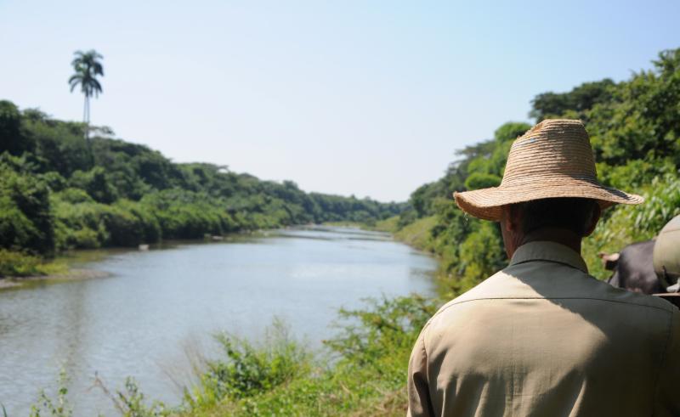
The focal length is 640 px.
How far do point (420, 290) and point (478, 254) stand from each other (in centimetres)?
349

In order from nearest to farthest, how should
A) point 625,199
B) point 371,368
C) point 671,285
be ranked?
point 625,199
point 671,285
point 371,368

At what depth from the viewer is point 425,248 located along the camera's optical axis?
180 ft

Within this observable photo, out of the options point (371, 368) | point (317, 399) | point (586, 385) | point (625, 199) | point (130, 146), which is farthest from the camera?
point (130, 146)

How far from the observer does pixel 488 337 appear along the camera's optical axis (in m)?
1.35

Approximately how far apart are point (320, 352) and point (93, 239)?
3036 centimetres

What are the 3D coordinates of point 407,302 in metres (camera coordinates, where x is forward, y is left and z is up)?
(9.30, -0.98, -1.38)

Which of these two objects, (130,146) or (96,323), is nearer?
(96,323)

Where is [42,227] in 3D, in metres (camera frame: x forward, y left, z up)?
(28.27, 13.16, -0.83)

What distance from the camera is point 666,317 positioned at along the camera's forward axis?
4.25 ft

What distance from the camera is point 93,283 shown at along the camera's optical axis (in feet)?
74.0

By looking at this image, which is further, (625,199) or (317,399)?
(317,399)

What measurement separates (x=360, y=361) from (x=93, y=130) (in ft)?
194

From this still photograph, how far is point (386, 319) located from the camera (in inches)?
366

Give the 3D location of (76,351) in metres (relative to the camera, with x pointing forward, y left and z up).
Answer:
(13.25, 5.48, -2.97)

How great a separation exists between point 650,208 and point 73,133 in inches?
2336

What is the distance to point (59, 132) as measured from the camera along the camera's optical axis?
5275 cm

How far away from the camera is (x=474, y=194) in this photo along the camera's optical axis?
68.1 inches

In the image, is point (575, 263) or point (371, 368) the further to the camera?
point (371, 368)

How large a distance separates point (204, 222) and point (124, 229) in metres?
16.8

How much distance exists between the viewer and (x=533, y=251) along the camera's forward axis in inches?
57.4

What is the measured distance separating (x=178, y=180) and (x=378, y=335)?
241 ft

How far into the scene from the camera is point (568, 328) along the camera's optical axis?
4.28 feet
